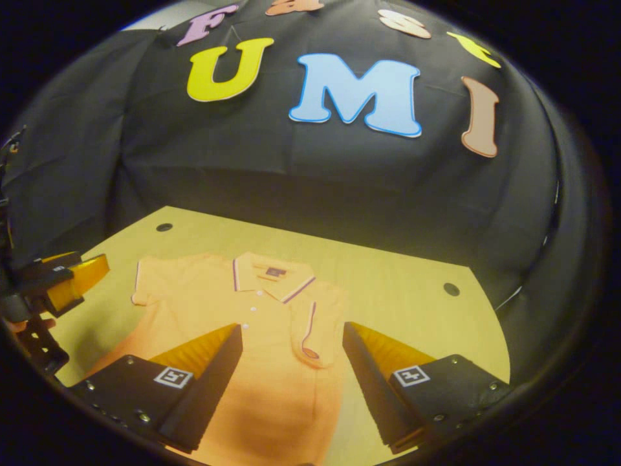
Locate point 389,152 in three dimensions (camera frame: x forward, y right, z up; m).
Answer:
(0.470, 0.208, 0.235)

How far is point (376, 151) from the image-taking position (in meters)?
0.476

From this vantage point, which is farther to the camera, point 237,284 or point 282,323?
point 237,284

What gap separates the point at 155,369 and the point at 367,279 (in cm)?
45.0

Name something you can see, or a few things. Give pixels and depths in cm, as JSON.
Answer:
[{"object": "wooden table", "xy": [395, 278], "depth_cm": 46.3}, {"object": "orange polo shirt", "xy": [266, 336], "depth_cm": 28.3}]

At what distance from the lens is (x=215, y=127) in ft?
1.664

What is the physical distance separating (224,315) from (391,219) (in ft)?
1.620

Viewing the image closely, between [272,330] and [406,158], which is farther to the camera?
[406,158]

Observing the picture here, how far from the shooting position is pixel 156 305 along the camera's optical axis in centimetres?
28.0

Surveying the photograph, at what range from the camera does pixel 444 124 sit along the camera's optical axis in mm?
394

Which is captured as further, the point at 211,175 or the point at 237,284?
the point at 211,175

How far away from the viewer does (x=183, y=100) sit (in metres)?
0.463

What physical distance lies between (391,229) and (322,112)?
409 mm

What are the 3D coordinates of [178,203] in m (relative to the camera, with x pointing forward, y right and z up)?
(0.656, -0.491, 0.131)

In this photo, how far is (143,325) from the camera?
23.0cm

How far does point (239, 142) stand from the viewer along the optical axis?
20.56 inches

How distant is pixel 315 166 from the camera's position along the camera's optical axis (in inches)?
20.56

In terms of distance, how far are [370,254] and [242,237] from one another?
357 mm
